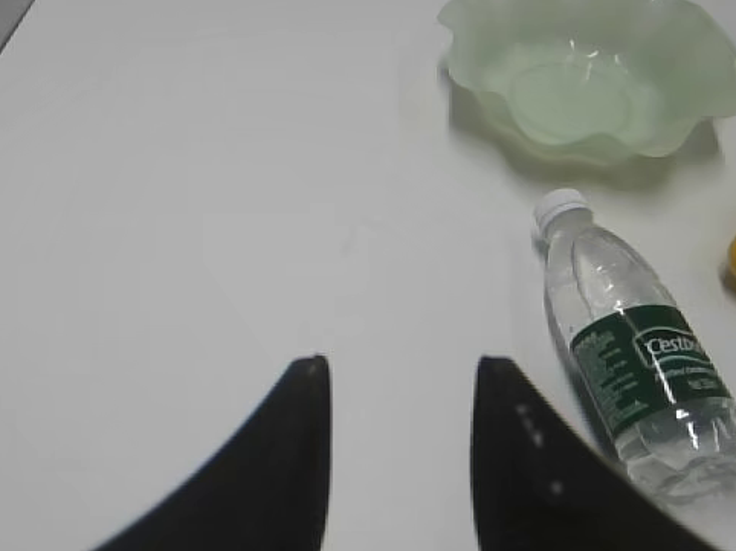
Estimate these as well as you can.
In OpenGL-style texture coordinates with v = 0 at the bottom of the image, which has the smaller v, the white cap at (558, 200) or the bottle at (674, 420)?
the bottle
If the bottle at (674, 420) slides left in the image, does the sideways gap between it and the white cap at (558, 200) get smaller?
yes
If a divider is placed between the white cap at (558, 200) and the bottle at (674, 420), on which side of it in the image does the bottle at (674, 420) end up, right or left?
right
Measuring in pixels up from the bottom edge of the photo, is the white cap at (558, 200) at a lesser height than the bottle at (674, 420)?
no
